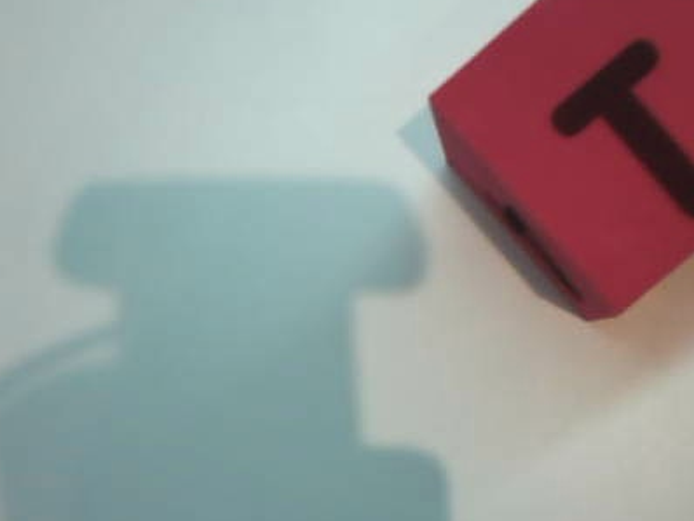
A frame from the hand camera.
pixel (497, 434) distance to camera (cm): 18
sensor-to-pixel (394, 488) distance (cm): 18
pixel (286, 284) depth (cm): 19
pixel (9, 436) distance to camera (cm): 20
